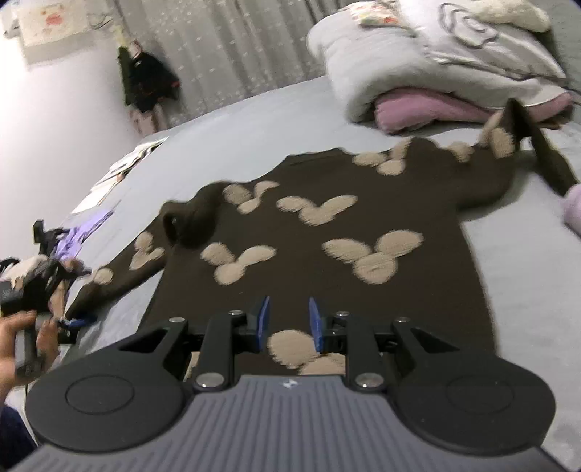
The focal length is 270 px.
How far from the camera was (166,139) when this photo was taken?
1388 millimetres

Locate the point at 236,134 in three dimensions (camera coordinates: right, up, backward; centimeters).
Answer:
(-18.5, 34.3, -84.7)

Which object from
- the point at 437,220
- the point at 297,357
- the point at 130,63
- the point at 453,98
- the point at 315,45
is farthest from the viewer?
the point at 130,63

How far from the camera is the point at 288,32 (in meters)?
1.820

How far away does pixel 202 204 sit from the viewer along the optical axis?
42.2 centimetres

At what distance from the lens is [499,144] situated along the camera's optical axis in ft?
0.875

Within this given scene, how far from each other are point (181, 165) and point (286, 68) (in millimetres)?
1784

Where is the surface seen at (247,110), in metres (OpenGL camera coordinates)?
(-0.202, 0.576, -1.123)

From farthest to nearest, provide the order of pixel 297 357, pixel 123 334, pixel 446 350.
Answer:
pixel 123 334 > pixel 297 357 > pixel 446 350

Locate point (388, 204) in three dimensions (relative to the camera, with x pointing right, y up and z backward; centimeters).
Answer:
(11.9, 4.1, -32.1)

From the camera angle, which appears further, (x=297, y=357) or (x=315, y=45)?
(x=315, y=45)

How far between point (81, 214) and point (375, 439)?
1.345 m

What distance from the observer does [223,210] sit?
44.0 cm

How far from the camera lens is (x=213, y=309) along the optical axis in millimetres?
284

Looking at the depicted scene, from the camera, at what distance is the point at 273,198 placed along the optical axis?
0.417m

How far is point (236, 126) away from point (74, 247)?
0.711 metres

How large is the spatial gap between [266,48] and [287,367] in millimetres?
2475

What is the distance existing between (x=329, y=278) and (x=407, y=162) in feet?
0.725

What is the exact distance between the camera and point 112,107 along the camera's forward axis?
198.1cm

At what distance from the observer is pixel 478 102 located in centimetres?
39.1

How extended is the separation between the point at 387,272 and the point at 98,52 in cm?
311.9

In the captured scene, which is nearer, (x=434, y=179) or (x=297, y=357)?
(x=297, y=357)

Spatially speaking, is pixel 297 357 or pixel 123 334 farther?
pixel 123 334
